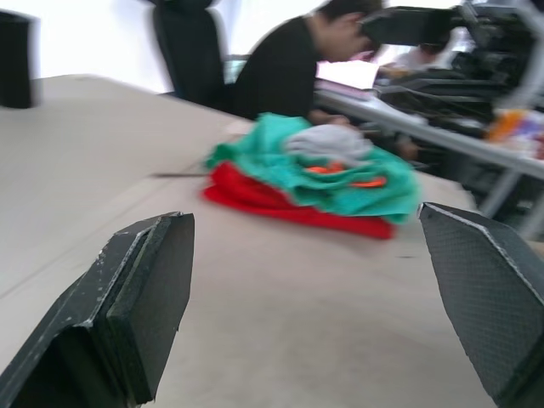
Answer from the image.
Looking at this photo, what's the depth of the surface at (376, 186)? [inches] 15
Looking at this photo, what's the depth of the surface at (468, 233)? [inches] 3
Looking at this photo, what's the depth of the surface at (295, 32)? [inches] 42
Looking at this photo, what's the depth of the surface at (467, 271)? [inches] 3
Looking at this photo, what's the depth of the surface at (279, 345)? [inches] 9
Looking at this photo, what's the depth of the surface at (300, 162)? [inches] 16
